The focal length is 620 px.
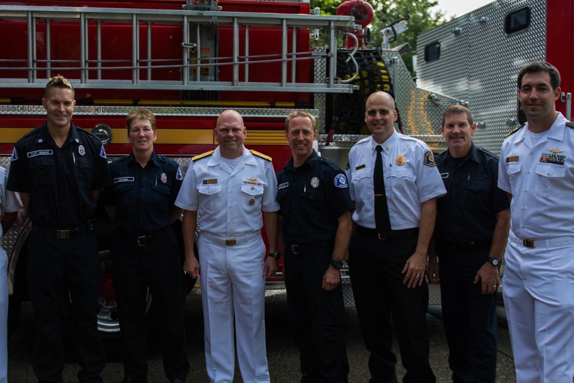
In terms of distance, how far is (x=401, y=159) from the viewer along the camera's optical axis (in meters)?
3.56

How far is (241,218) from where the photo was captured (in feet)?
12.2

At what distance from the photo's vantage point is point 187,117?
431 centimetres

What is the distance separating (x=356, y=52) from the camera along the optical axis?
5081 millimetres

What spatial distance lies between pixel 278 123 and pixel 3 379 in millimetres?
2414

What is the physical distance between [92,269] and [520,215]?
2452mm

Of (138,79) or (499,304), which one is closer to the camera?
(138,79)

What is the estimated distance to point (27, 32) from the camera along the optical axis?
4.15 m

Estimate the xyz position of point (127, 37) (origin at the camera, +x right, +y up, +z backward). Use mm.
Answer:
(-1143, 1108, -4431)

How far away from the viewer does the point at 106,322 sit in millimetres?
4438

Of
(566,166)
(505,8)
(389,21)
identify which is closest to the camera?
(566,166)

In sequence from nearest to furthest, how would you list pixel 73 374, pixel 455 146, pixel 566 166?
pixel 566 166, pixel 455 146, pixel 73 374

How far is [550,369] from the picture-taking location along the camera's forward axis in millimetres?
3060

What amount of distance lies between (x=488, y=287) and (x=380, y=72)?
7.08 ft

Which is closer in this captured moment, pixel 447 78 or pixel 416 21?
pixel 447 78

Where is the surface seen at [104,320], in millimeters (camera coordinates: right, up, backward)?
(-1322, -936, -4441)

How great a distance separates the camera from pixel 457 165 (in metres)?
3.67

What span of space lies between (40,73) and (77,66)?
0.30 meters

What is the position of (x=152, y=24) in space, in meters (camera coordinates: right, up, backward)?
(-0.96, 1.20, -4.43)

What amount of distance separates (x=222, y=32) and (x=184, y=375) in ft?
7.88

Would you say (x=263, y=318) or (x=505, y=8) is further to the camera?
(x=505, y=8)

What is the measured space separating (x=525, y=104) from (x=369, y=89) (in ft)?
6.24

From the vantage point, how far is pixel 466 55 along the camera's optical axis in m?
6.22
